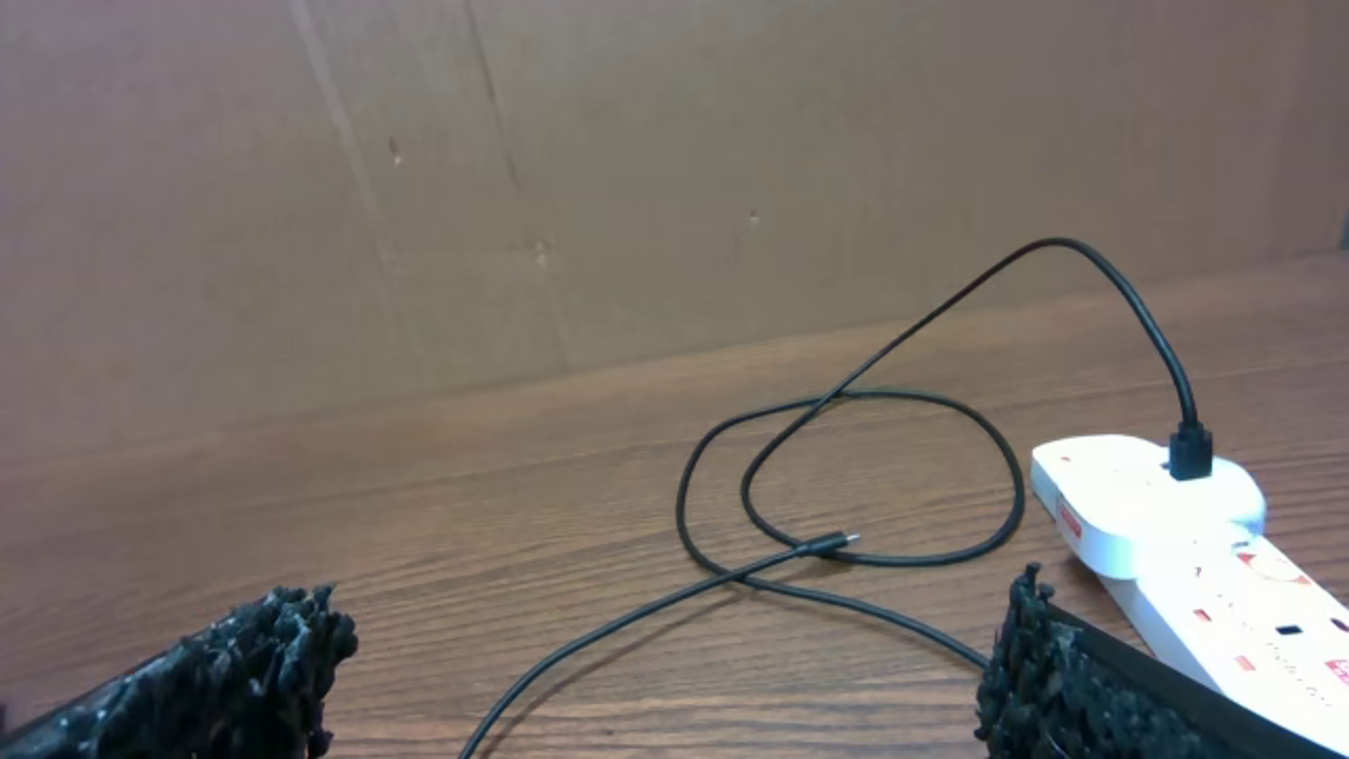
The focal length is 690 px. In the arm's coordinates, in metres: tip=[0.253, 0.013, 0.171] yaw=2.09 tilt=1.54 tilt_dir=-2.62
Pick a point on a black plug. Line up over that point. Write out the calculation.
Black plug: at (1191, 441)
Going straight down, the gripper lands: below the picture
Offset right in the picture ≈ 0.191 m
Offset up in the picture ≈ 0.165 m
Picture right, in the arm's axes = (cos(yaw), sin(yaw)) = (cos(2.09), sin(2.09)) = (-0.496, 0.868)
Picture up, in the arm's axes = (-sin(yaw), cos(yaw)) = (-0.868, -0.496)
Move = offset right × picture right + offset up × picture up = 0.191 × (-0.496, 0.868) + 0.165 × (-0.868, -0.496) = (-0.238, 0.084) m
New position = tip + move = (0.253, 0.013) + (-0.238, 0.084) = (0.015, 0.097) m
Distance to move = √((-0.238)² + 0.084²) = 0.252 m
Already lined up (within 0.02 m)? 0.252 ≥ 0.02, so no
